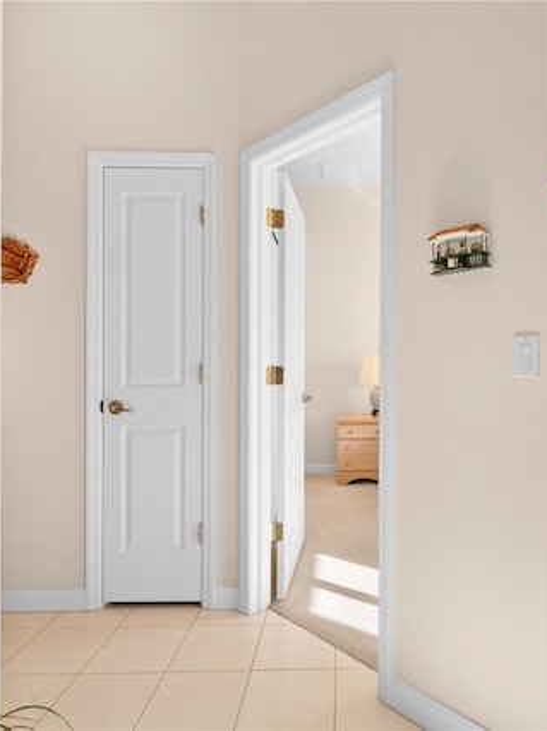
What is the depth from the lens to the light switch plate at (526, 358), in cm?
156.4
